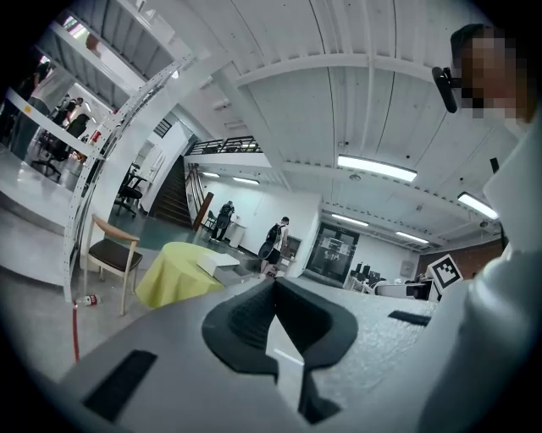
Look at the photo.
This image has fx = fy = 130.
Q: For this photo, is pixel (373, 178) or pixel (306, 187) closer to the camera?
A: pixel (373, 178)
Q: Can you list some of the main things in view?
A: There is a gripper, a chair, a covered round table, a staircase, several people and some ceiling lights.
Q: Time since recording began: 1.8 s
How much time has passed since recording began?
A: 1.8 seconds have passed since recording began.
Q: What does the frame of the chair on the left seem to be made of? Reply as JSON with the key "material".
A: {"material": "wood"}
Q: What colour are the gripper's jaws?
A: Black
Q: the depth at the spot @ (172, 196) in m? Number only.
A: 3.53
